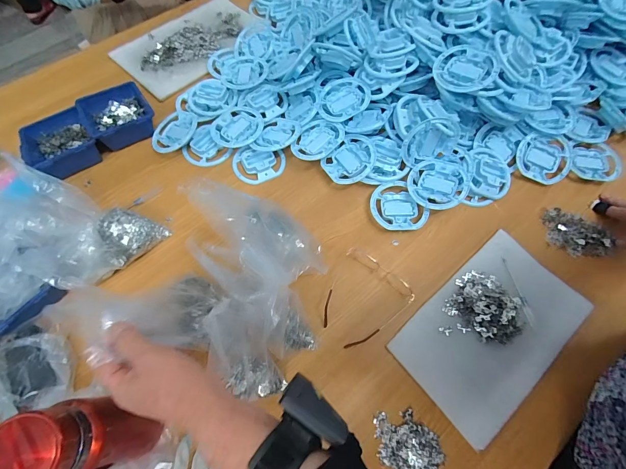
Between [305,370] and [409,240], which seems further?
[409,240]

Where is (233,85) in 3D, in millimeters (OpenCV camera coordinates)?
(-174, -326, 700)

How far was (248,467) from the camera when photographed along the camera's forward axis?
0.259 meters

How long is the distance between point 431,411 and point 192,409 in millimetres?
364

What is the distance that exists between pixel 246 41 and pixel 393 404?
81.5 centimetres

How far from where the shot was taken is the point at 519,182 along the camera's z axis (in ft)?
2.150

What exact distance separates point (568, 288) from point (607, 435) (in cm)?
25.6

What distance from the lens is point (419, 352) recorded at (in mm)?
510

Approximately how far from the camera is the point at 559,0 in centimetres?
60.5

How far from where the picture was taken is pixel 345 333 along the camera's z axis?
521 mm

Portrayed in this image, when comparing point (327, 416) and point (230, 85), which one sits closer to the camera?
point (327, 416)

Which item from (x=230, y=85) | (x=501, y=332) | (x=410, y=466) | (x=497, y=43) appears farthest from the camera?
(x=230, y=85)

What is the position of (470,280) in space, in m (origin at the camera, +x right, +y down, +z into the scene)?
(0.270, 0.078, 0.550)

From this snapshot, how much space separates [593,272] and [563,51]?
1.406ft

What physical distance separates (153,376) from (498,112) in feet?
2.196

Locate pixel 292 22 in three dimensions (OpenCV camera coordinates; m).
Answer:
(-0.047, -0.497, 0.751)

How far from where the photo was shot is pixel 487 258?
0.577 meters

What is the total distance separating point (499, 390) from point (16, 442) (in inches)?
23.40

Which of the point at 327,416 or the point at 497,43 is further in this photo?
the point at 497,43

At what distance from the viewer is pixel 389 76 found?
619 mm

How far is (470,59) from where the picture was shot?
58.1 centimetres

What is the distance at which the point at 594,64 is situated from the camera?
2.335 ft

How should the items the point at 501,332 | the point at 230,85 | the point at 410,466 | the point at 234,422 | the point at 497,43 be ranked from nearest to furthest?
the point at 234,422 < the point at 410,466 < the point at 501,332 < the point at 497,43 < the point at 230,85
